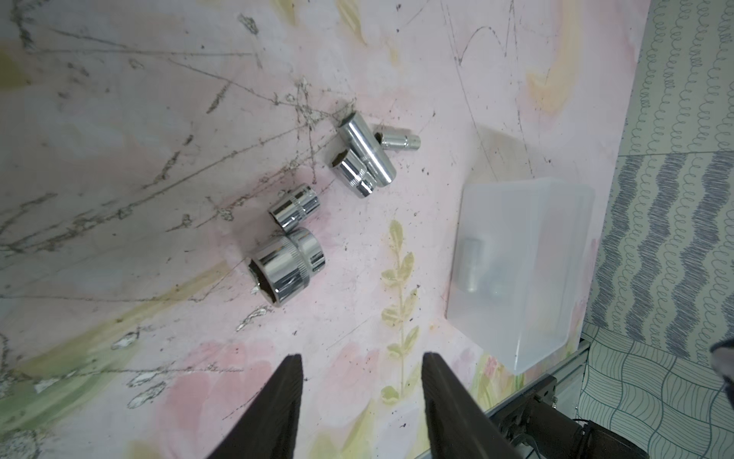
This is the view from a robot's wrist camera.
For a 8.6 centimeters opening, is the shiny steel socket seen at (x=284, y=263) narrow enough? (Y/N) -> Y.
